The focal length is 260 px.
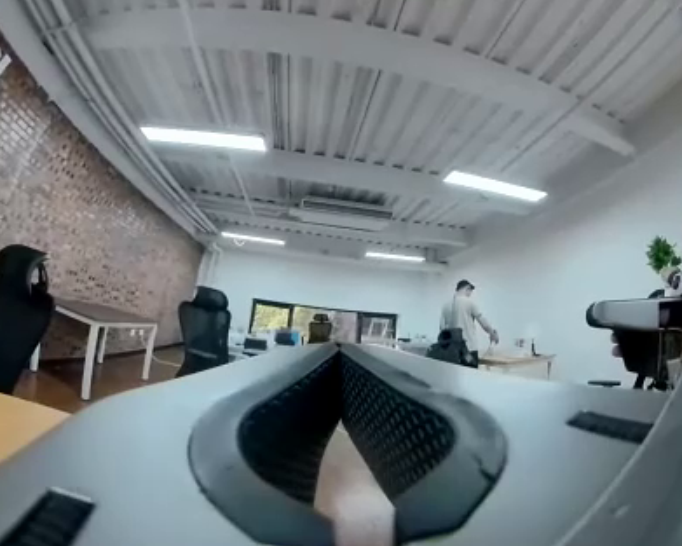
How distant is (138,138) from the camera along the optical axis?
2113mm

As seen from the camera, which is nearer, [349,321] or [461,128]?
[461,128]

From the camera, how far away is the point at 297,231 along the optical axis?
16.369ft

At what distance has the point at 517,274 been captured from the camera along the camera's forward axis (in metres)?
3.615

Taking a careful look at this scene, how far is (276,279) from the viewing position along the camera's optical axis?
527.1 cm

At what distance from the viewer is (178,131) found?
5.622 feet

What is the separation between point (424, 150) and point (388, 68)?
142.9 cm

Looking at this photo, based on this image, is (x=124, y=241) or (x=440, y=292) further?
(x=440, y=292)

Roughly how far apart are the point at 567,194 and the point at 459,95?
2076 millimetres

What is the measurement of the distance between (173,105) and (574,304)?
16.643 ft

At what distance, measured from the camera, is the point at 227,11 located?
113.4 cm

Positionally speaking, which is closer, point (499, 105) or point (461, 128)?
point (499, 105)

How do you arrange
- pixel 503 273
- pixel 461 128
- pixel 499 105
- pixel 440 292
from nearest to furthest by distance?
pixel 499 105 → pixel 461 128 → pixel 503 273 → pixel 440 292

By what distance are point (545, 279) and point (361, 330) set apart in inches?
157.78

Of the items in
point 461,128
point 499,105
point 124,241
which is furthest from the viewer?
point 124,241

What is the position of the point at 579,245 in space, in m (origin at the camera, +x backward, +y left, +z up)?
(-2.520, -2.805, 0.162)

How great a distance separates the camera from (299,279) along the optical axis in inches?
209.45

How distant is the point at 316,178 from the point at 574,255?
128.27 inches

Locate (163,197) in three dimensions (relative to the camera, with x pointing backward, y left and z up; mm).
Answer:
(-3583, 2815, 1048)

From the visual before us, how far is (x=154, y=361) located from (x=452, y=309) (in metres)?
4.114

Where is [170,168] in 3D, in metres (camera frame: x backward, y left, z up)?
(-3.354, 2.608, 1.454)

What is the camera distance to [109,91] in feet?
4.743

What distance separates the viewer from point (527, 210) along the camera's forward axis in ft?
10.639
